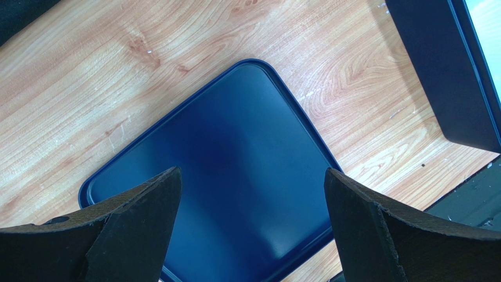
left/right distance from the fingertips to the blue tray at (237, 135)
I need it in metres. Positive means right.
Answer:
-0.014
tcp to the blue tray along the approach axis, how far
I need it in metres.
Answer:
0.062
